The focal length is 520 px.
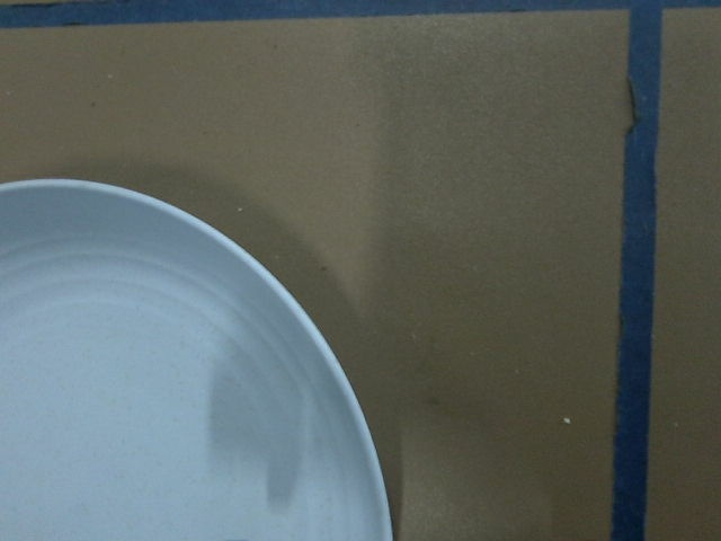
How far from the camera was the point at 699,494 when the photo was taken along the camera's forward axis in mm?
158

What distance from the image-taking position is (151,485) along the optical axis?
181 millimetres

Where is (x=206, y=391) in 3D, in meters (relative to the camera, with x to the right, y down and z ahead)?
(-0.053, 0.042, 0.178)

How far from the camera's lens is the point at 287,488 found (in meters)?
0.17

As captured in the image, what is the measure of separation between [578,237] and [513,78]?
57 mm

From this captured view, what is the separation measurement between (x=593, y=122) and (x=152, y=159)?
0.511 feet

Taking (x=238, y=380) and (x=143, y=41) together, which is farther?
(x=143, y=41)

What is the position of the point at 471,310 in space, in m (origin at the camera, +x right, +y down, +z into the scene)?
(0.036, 0.014, 0.173)

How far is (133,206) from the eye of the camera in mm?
172

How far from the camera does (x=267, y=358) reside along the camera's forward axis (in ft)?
0.56

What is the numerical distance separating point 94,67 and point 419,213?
0.455ft

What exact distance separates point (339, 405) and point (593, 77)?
13.4 centimetres

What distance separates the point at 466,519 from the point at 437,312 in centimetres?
6.7

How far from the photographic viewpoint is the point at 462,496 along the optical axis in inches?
6.68

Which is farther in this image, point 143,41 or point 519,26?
point 143,41

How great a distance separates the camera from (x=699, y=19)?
0.17 m

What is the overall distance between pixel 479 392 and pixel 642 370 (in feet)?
0.17

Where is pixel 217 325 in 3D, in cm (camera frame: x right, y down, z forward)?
(-4.8, 1.9, 17.5)

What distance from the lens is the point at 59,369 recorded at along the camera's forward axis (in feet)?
0.62

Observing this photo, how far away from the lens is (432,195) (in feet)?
0.58

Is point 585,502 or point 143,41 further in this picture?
point 143,41
